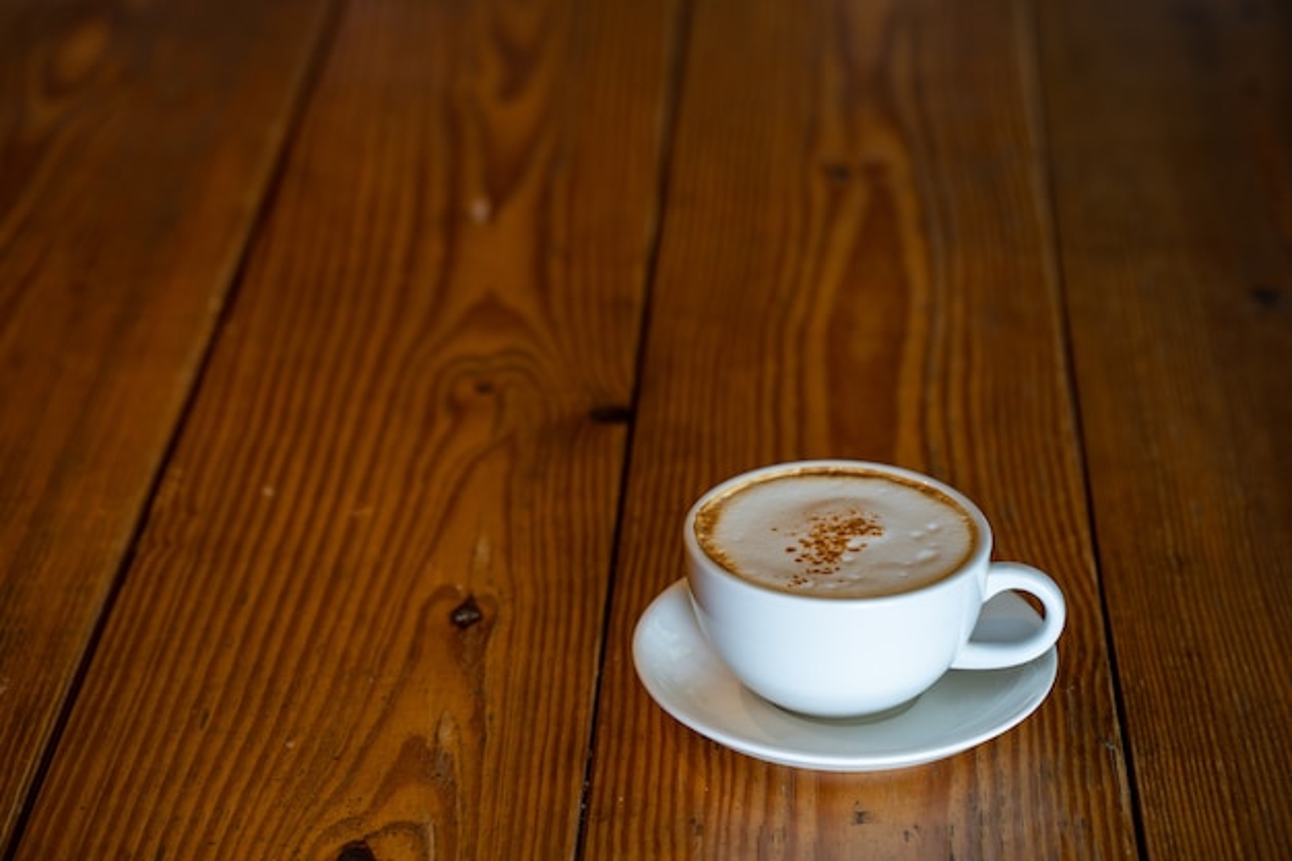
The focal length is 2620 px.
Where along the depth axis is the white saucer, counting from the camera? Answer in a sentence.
The photo places the white saucer at a depth of 88.2 cm.
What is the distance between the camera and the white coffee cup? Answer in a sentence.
The distance from the camera to the white coffee cup is 87.0 cm.
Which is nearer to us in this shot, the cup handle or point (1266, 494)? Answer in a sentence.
Of point (1266, 494) and the cup handle, the one nearer the lens is the cup handle.
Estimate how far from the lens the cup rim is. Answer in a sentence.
The cup rim lies at roughly 94.8 cm from the camera.
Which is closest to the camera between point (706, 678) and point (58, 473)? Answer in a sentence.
Of point (706, 678) and point (58, 473), the one in front from the camera's view is point (706, 678).
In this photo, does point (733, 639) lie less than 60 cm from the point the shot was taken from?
no
